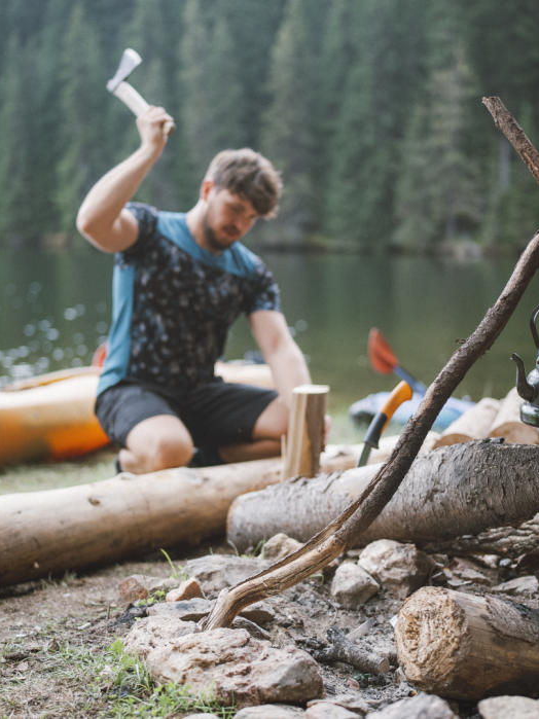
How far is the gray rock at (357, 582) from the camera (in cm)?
279.7
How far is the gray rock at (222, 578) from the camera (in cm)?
290.4
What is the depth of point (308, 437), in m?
3.62
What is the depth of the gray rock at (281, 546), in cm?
315.4
